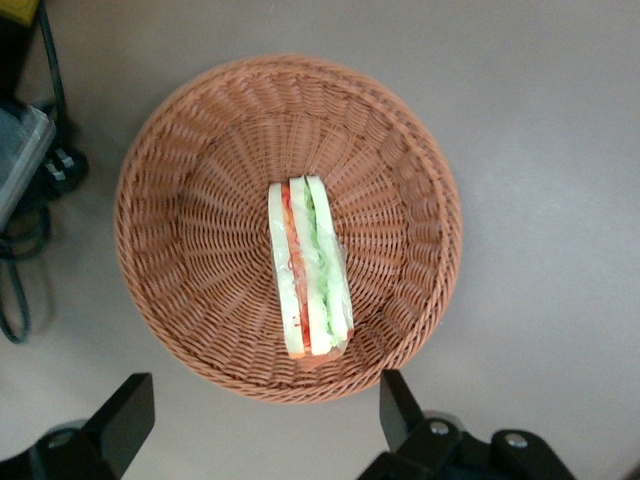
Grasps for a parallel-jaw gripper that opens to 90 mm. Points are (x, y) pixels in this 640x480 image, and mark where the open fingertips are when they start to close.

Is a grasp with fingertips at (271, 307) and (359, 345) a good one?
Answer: Yes

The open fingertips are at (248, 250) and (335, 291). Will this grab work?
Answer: No

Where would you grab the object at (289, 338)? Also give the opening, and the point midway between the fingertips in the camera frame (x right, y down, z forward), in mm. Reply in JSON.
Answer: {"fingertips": [[272, 277], [356, 262]], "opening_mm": 71, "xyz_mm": [-7, 20, 316]}

